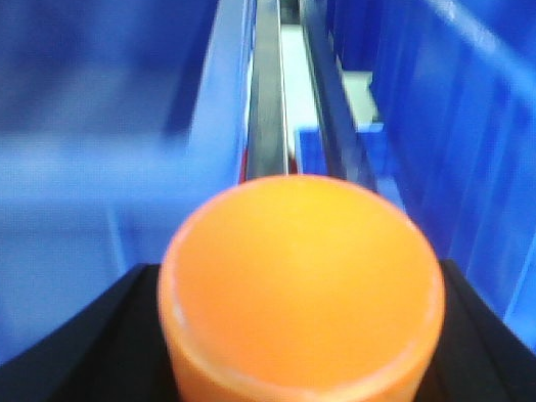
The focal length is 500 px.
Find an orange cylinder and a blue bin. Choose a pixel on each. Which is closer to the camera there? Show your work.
Orange cylinder: pixel (301, 285), depth ≈ 7.7 cm
Blue bin: pixel (112, 32), depth ≈ 55.3 cm
Compare the depths: 7.7 < 55.3
Closer: orange cylinder
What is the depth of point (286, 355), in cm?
6.8
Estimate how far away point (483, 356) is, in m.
0.077
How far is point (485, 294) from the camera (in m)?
0.298
